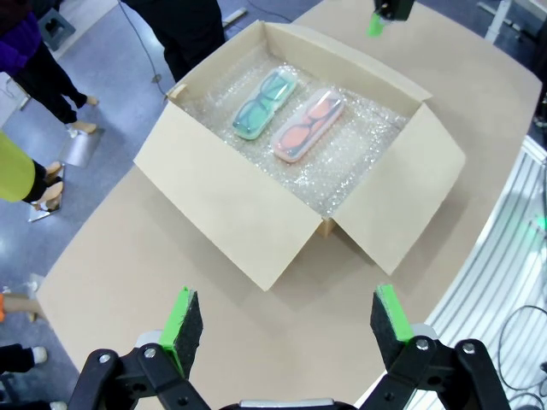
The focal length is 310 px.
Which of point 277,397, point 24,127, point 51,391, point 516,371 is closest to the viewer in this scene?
point 277,397

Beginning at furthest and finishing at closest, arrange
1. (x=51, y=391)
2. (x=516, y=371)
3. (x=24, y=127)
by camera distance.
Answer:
(x=24, y=127) → (x=51, y=391) → (x=516, y=371)

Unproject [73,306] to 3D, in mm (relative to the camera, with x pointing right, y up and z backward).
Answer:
(-399, -193, -511)

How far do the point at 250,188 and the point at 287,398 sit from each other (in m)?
0.328

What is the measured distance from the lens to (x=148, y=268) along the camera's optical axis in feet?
1.694

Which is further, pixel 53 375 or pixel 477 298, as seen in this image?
pixel 53 375

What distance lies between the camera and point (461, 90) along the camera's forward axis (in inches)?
21.66

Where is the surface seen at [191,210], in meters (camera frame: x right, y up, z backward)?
(-0.126, -0.001, -0.470)

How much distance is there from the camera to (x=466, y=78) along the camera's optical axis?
56.0 centimetres

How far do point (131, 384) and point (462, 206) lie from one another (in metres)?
0.550

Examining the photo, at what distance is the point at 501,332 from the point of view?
20.13 inches

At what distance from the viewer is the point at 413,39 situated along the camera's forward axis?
2.011ft

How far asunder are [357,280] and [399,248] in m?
0.091

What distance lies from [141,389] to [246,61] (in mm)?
620

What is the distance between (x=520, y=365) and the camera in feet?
1.570

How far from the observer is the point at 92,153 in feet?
5.826

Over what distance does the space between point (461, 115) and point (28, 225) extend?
7.888ft

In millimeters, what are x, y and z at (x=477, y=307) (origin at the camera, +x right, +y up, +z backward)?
(438, -209, -543)

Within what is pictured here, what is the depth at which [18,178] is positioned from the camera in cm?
130.5

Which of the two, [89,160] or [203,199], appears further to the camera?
[89,160]

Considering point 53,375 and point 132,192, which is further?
point 53,375

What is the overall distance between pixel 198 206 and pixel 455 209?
1.420 ft

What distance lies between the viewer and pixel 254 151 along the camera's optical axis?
0.551 m
